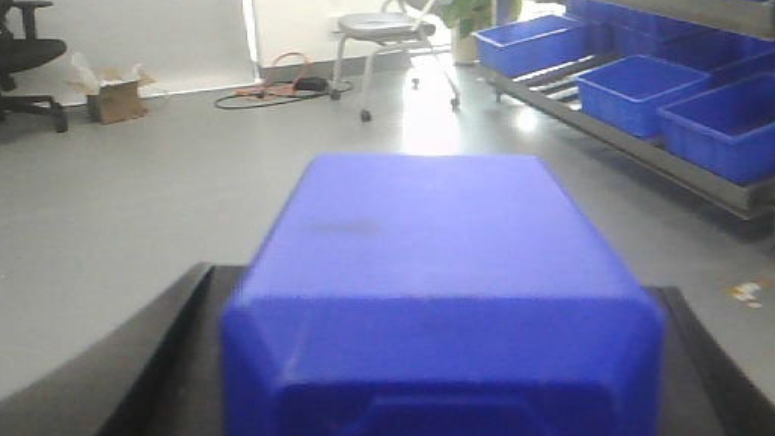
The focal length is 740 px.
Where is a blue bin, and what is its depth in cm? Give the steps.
Position in the image: (441, 371)
Edges: (222, 357), (659, 357)
Size in the image = 659 - 222 = 437 px
Actual size ≈ 4.4 cm
Depth = focal length × actual size / size in the image = 740 × 4.4 / 437 = 7.5 cm
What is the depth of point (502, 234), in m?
0.092
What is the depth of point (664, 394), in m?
0.088
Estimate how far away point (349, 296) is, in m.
0.077
